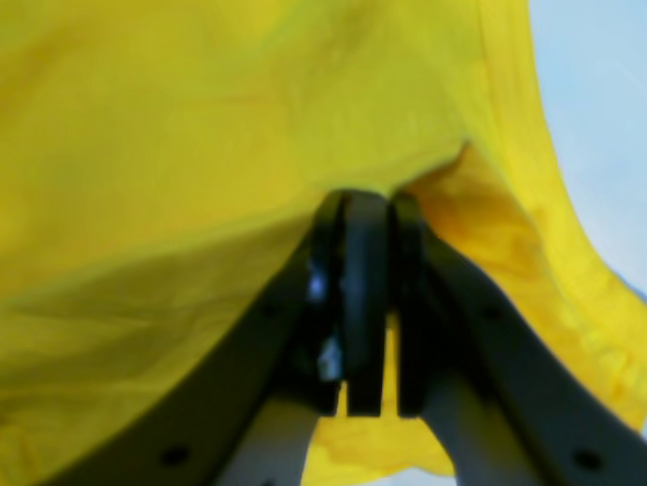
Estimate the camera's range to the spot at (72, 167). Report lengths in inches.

8.5 in.

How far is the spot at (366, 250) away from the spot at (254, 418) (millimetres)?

38 mm.

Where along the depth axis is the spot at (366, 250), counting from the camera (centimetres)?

9.2 cm.

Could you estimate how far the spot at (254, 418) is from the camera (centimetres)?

6.5 cm.

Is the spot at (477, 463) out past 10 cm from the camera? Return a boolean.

False

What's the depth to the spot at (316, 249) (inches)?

3.8 in.

